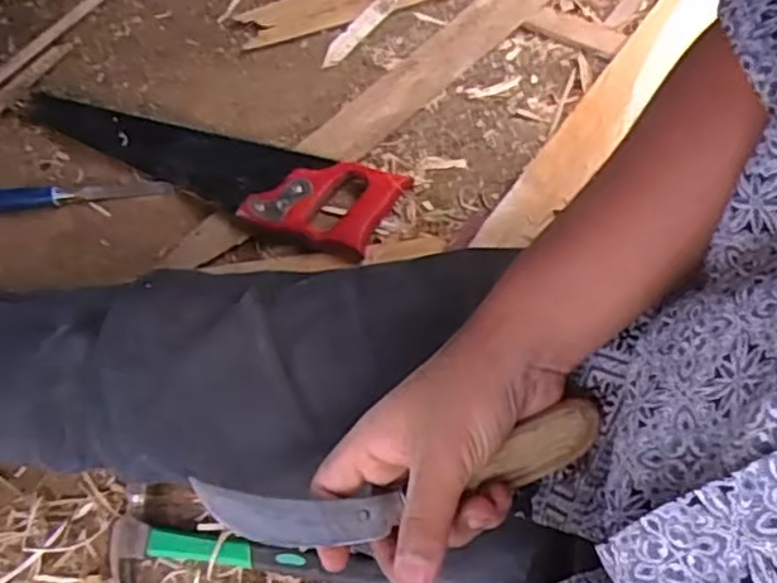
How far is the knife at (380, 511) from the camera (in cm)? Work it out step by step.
Edges: (211, 516), (597, 432)
Actual span across the view ~ 20.0 cm
Span in pixels = sqrt((597 - 211)**2 + (516 - 432)**2) = 395 px
Focal length ~ 740 px
Distance = focal length * actual span / span in pixels = 740 * 20.0 / 395 = 37.5 cm
